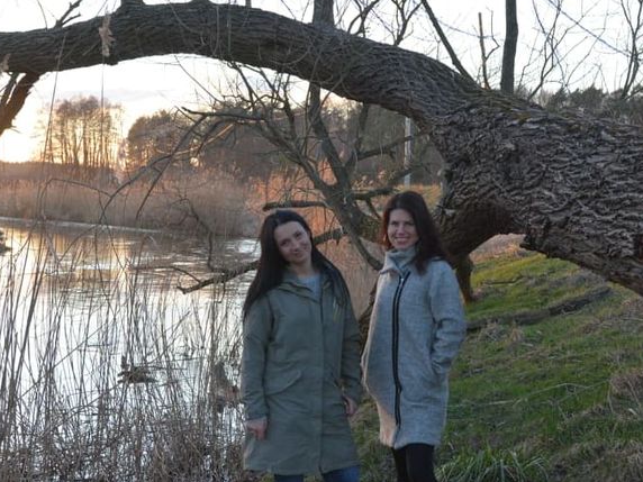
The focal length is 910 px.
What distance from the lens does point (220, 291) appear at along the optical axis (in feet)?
24.9

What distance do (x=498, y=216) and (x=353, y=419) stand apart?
258cm

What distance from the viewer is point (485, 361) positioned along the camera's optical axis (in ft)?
24.3

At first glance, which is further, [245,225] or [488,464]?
[245,225]

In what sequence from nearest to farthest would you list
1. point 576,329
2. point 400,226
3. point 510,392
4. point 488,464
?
point 400,226 < point 488,464 < point 510,392 < point 576,329

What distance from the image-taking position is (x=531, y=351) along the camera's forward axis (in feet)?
23.9

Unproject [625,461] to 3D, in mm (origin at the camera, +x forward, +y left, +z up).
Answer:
(4026, -1343, -973)

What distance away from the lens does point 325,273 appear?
11.8 ft

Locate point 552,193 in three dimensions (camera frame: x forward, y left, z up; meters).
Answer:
(3.62, -0.92, 0.19)

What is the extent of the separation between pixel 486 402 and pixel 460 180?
218cm

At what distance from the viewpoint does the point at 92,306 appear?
17.3 ft

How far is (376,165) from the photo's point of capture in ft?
35.5

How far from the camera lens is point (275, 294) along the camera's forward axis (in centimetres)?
349

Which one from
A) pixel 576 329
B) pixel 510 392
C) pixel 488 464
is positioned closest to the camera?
pixel 488 464

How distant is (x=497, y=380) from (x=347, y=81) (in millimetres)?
2731

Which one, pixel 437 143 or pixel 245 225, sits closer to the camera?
pixel 437 143

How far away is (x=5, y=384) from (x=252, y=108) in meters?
2.87

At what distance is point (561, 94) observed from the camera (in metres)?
9.05

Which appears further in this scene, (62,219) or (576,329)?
(576,329)

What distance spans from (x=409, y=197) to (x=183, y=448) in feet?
9.30

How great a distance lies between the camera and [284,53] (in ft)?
16.3

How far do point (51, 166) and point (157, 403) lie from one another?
6.47 feet

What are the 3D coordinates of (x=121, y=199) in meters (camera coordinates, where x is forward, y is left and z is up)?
(5.25, 1.14, 0.24)
